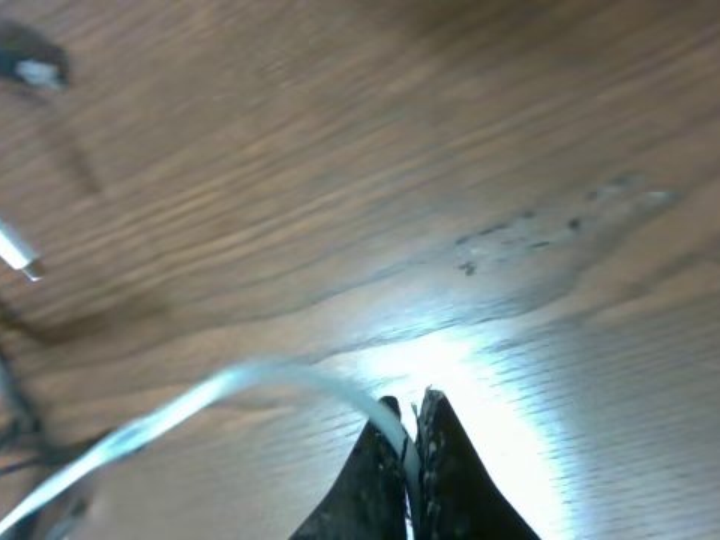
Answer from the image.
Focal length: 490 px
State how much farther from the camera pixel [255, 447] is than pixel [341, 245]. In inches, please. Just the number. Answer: 1.6
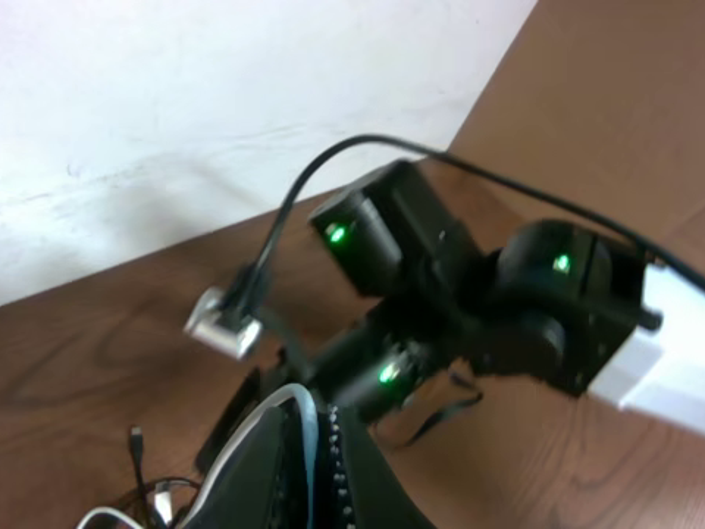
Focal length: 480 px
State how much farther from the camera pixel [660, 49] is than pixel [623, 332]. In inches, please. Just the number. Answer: 20.4
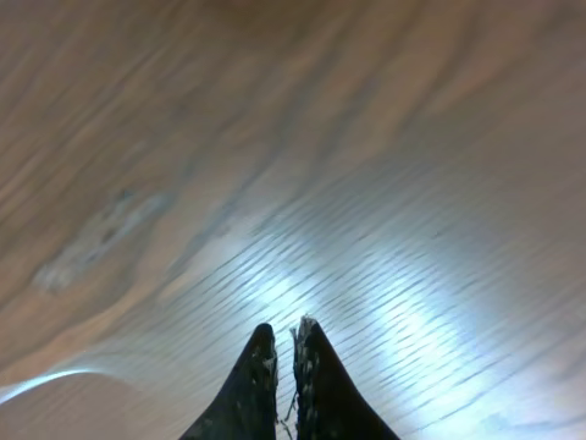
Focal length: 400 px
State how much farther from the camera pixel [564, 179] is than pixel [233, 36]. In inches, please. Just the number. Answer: 1.1
